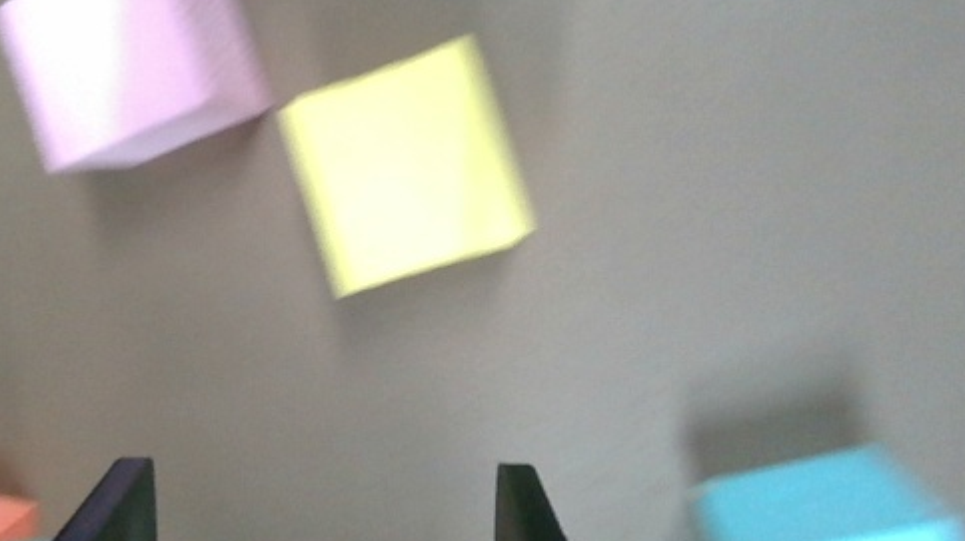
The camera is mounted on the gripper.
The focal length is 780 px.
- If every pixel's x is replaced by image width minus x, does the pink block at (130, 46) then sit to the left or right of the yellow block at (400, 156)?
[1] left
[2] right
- 2
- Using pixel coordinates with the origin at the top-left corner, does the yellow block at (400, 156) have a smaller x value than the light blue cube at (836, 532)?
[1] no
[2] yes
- 2
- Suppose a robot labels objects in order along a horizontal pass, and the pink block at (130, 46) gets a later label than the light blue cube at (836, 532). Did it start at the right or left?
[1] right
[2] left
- 1
